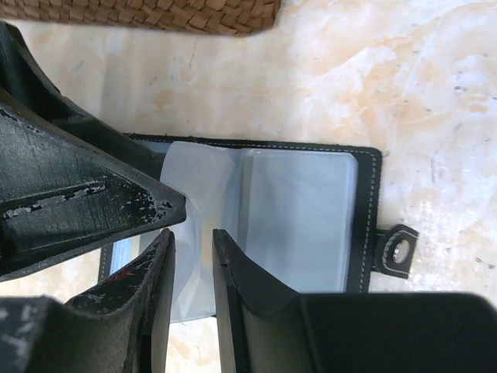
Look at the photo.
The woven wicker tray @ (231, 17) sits 11.4 centimetres from the gripper's fingertips.
